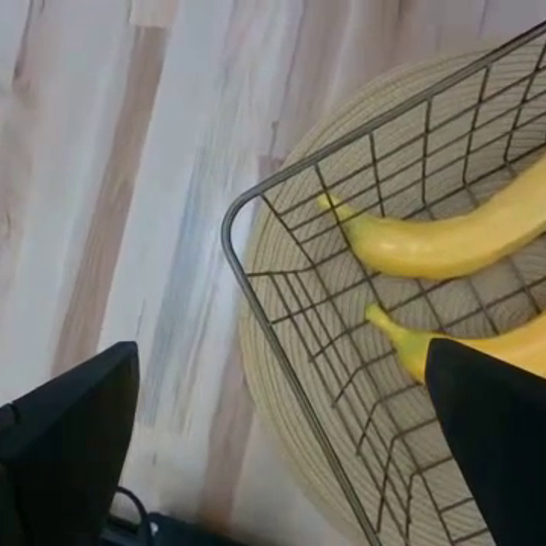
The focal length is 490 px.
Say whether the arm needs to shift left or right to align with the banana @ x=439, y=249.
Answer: Right.
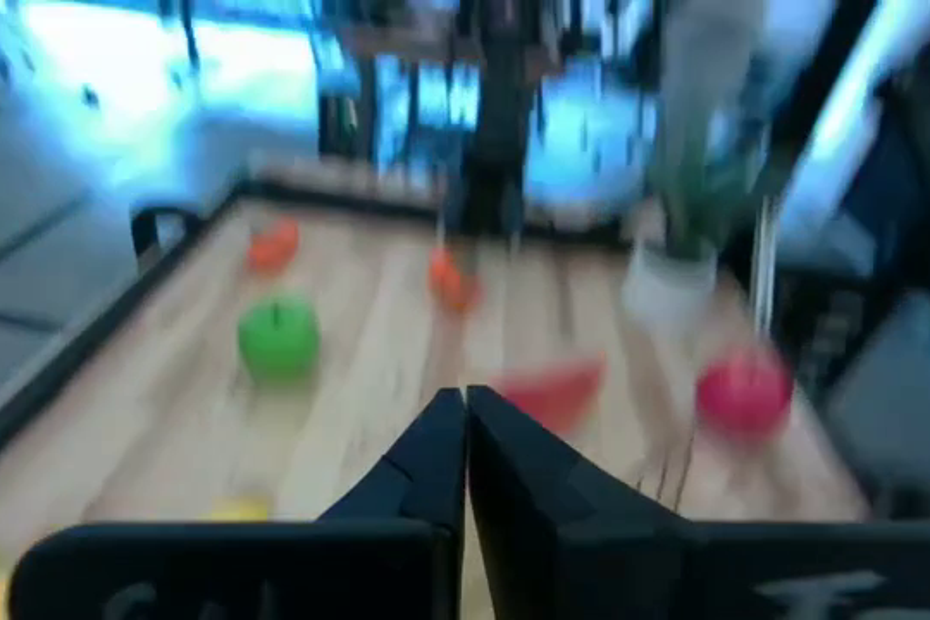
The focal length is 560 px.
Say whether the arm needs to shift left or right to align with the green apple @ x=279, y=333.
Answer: Left.
